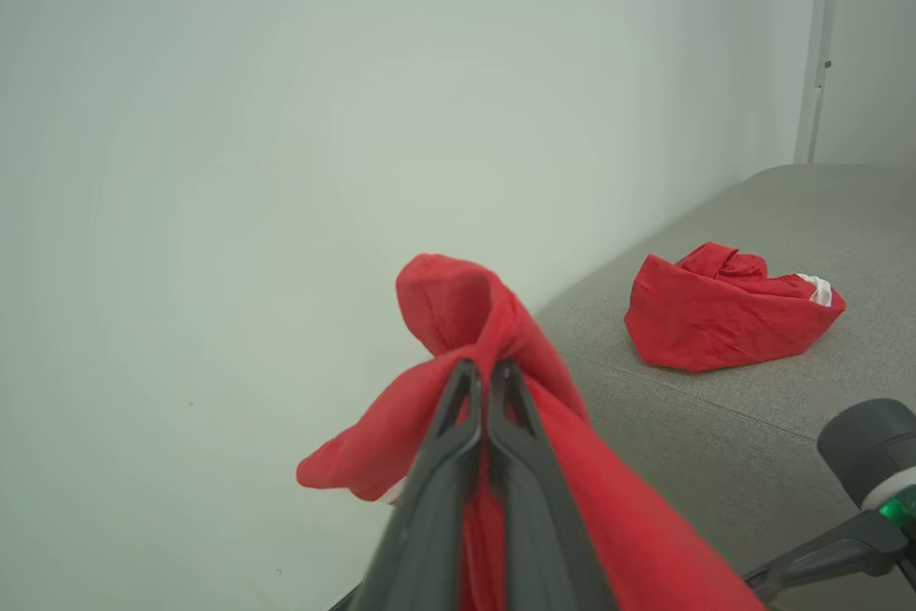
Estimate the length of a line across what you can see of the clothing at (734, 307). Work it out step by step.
Real size: about 12.7 cm
Edges: (724, 246), (744, 364)
Size in pixels = sqrt((744 - 724)^2 + (364 - 246)^2) = 120 px
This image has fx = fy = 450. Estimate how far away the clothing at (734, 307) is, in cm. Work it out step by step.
Depth = focal length * real size / size in pixels = 450 * 12.7 / 120 = 47.6 cm
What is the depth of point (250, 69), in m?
0.391
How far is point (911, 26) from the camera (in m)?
0.967
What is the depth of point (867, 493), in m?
0.215
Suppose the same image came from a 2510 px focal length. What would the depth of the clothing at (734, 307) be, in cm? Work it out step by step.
Depth = focal length * real size / size in pixels = 2510 * 12.7 / 120 = 265.6 cm
